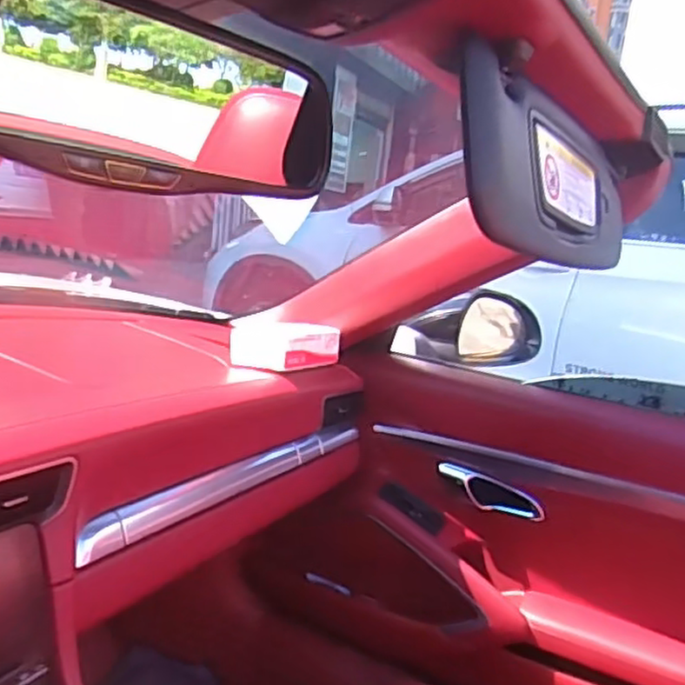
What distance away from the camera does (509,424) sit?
102.0 cm

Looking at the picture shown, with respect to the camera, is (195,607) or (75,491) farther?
(195,607)

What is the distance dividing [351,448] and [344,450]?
1.6 cm

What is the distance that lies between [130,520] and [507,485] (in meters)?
0.546

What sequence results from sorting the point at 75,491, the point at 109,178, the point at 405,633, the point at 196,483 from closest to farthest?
the point at 109,178, the point at 75,491, the point at 196,483, the point at 405,633

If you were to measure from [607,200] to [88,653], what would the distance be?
1.052 meters

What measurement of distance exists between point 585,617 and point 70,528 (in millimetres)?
712

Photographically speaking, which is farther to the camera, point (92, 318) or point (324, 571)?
point (324, 571)

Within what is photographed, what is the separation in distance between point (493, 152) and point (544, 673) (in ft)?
2.708

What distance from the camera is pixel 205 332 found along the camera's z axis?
1.001 m

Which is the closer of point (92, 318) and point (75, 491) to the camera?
point (75, 491)

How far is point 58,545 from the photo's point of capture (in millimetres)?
597

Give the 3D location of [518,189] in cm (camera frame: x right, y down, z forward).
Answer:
(10.8, -9.3, 43.2)

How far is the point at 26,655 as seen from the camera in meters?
0.571

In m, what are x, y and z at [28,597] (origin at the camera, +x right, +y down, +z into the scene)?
(-0.270, 0.220, 0.576)

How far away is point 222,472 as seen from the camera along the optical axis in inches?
31.48

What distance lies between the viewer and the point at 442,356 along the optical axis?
3.768 feet

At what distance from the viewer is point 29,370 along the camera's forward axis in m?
0.741

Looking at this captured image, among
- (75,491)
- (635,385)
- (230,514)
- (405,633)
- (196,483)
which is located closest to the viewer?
(75,491)

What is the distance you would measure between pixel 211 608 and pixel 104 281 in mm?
701

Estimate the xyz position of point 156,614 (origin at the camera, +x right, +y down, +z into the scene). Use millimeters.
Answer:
(-323, 473, 1171)

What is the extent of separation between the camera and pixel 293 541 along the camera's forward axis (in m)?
1.180

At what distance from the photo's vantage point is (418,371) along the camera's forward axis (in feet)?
3.563
